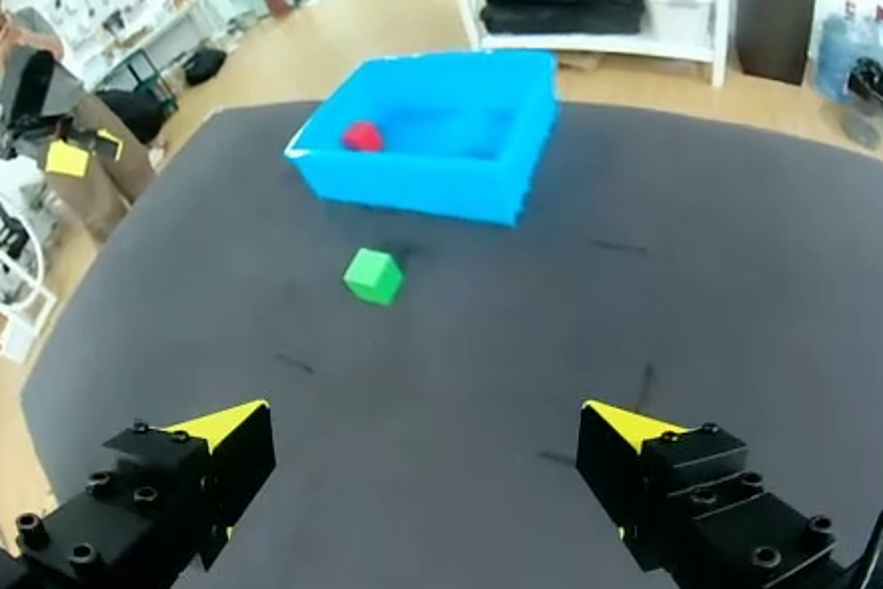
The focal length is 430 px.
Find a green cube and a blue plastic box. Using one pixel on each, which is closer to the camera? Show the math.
Green cube: pixel (375, 277), depth ≈ 32.0 cm
Blue plastic box: pixel (465, 121), depth ≈ 44.2 cm
Compare the depths: 32.0 < 44.2
Closer to the camera: green cube
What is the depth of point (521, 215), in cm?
35.0
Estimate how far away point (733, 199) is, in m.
0.293
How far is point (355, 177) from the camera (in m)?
0.373
